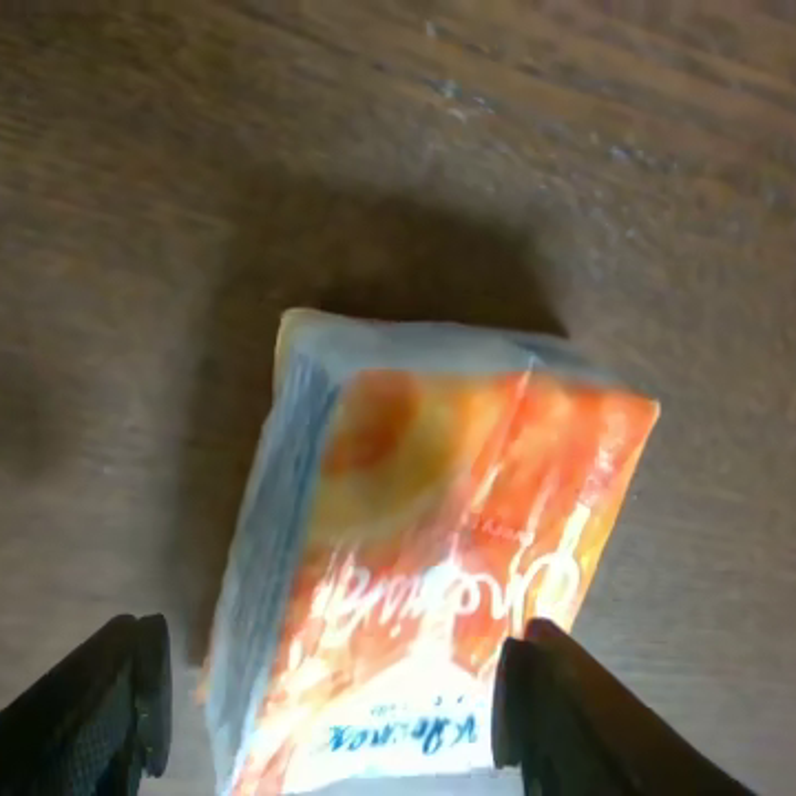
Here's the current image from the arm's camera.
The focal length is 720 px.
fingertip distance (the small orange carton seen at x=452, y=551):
23 millimetres
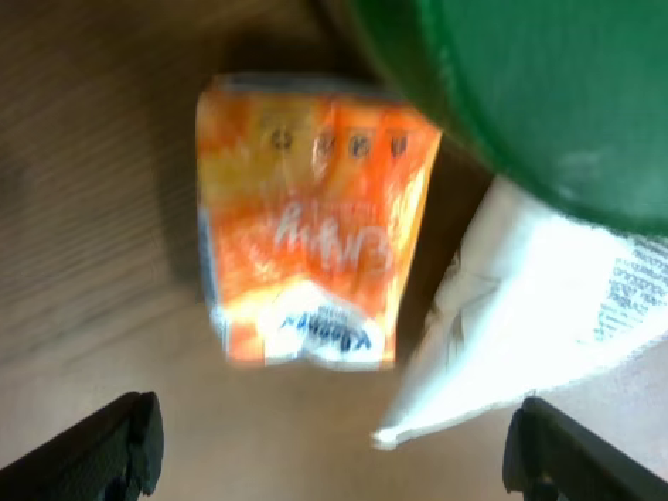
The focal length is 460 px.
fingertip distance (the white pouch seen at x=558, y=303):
69 millimetres
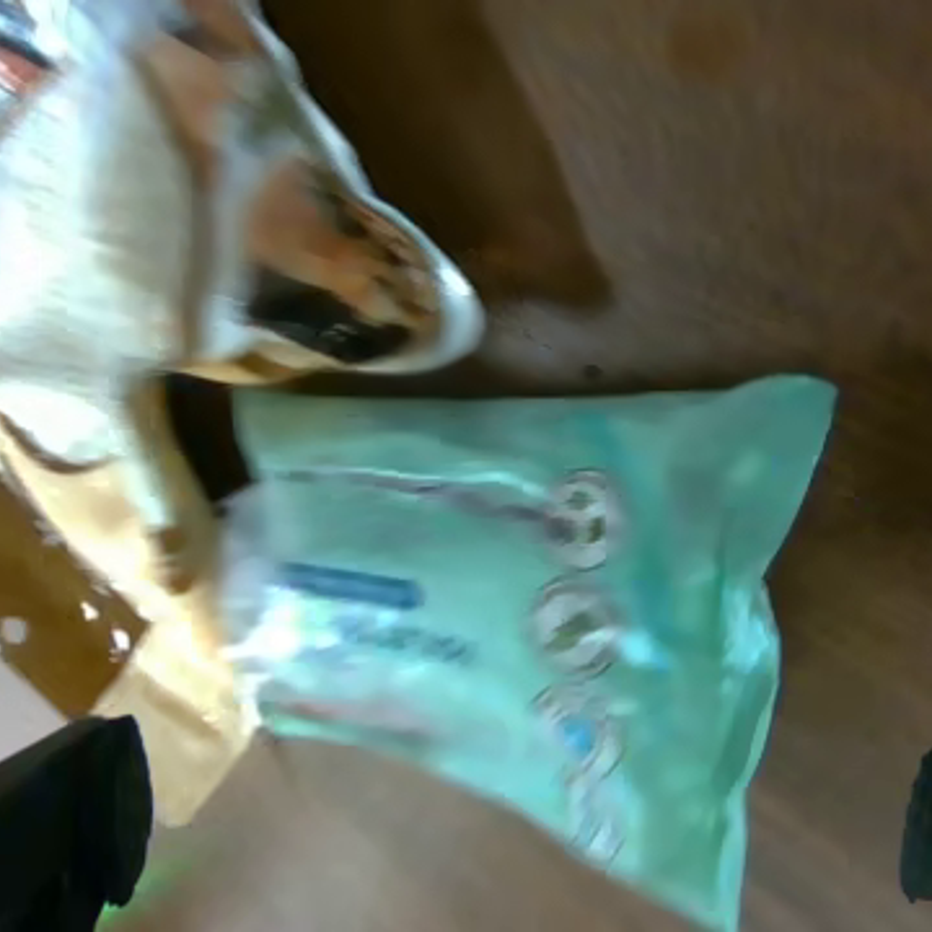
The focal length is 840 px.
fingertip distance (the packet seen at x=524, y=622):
32 millimetres
